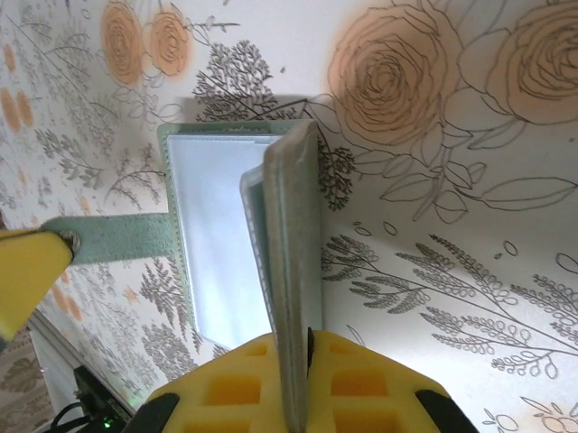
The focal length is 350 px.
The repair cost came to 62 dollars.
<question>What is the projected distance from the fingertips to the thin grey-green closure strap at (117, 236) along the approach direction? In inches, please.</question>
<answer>About 2.7 inches</answer>
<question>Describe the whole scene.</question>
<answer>A grey-green, wallet-like case with a clear or whitish inner panel lies open on a white surface printed with flowers and leaves. Yellow gripper fingers at the bottom hold its raised flap, while another yellow tip at the left touches its strap. Some dark equipment with a green light and a cable is in the lower left corner.</answer>
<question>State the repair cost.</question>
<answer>62 dollars</answer>
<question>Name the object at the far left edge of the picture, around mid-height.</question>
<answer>It is a yellow gripper-like tip touching the end of a grey-green strap.</answer>
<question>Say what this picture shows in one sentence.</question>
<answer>Yellow grippers are handling an open grey-green, wallet-like case on a floral-patterned surface.</answer>
